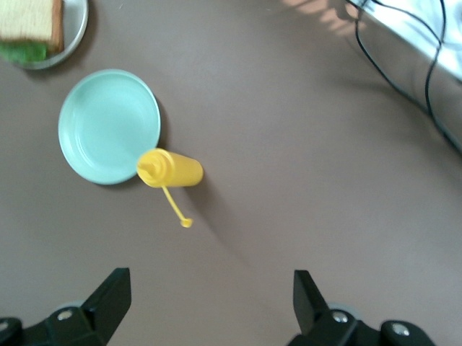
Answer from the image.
[INFO] sideways alignment to the yellow bottle at (x=162, y=169): left by 7.1 cm
[INFO] forward distance from the jaw tips along the approach axis to the yellow bottle at (x=162, y=169): 17.5 cm
[INFO] up/down move to align with the yellow bottle at (x=162, y=169) (tool frame): up by 4.6 cm
